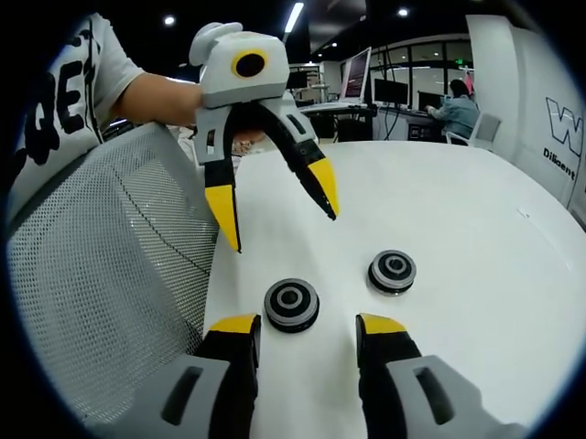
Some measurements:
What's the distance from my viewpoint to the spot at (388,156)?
437 millimetres
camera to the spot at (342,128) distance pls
2330 millimetres
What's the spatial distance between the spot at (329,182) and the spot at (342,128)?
2563 millimetres
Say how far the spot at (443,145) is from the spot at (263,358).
817 millimetres
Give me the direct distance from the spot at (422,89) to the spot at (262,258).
4142 millimetres
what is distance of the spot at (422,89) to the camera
2461 millimetres
